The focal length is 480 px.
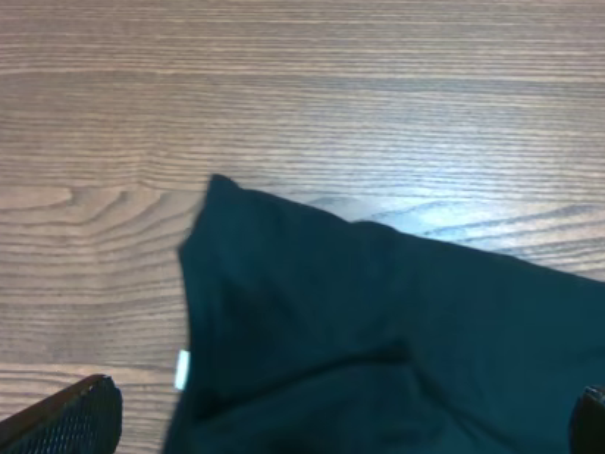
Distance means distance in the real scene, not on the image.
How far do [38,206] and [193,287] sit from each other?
4.94 inches

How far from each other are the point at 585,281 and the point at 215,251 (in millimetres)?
262

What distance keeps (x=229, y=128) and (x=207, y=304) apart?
0.417 feet

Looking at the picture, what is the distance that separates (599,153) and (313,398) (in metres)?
0.272

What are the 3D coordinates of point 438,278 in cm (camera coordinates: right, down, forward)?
(9.5, 3.6, 32.6)

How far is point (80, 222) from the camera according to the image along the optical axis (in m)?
0.352

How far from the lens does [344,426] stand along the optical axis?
31.4 cm

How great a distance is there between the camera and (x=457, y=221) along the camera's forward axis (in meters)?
0.333

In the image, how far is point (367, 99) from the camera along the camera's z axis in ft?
1.149

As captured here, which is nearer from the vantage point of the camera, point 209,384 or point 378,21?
point 209,384

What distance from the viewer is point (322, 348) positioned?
322 millimetres

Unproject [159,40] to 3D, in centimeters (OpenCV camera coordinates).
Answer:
(-10.5, -13.9, 36.8)

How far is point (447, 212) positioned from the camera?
0.334 meters

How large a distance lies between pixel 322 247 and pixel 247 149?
3.55 inches

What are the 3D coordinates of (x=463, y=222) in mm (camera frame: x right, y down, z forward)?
(115, -3, 332)

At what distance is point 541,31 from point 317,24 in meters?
0.170

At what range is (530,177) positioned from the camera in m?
0.333

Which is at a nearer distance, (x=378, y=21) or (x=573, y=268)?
(x=573, y=268)

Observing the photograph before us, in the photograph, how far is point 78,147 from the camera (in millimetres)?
360

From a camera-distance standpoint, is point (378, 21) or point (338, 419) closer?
point (338, 419)

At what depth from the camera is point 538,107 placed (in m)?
0.340
